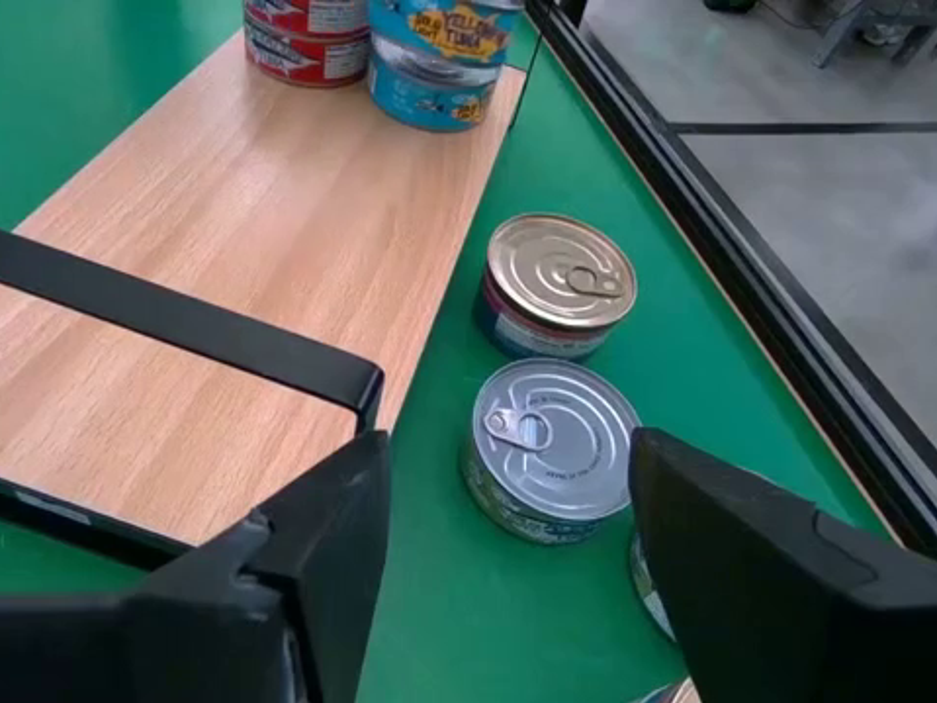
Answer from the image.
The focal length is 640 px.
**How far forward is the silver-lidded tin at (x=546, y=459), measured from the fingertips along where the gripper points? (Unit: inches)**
Approximately 6.4 inches

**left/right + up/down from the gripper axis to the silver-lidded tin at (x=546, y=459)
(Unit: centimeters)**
Right: 3.7 centimeters, down: 9.3 centimeters

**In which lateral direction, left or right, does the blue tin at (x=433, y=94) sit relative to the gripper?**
Left

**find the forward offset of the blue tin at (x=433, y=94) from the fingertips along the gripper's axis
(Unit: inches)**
Approximately 12.7 inches

